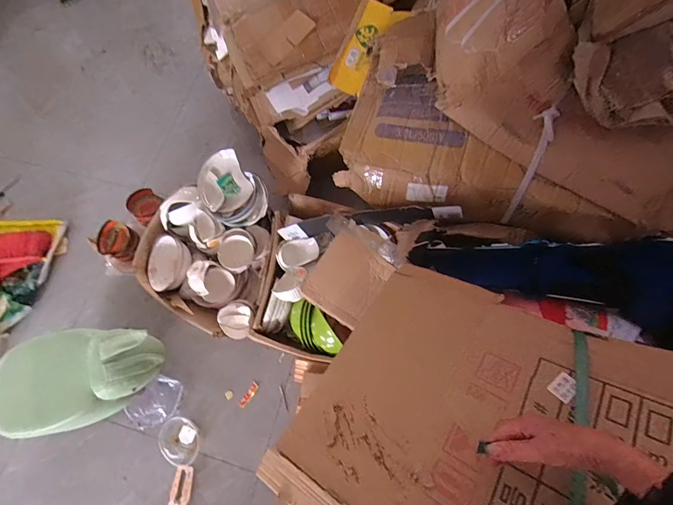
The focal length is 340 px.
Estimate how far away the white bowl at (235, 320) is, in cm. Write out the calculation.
Opposite edges: (237, 300), (237, 340)
Real span ≈ 12.2 cm
Span in pixels = 340 − 300 = 40 px
Depth = focal length × real span / span in pixels = 340 × 12.2 / 40 = 103.7 cm
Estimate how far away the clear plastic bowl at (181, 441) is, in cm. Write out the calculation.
Opposite edges: (177, 416), (177, 467)
Real span ≈ 15.9 cm
Span in pixels = 467 − 416 = 51 px
Depth = focal length × real span / span in pixels = 340 × 15.9 / 51 = 106.0 cm
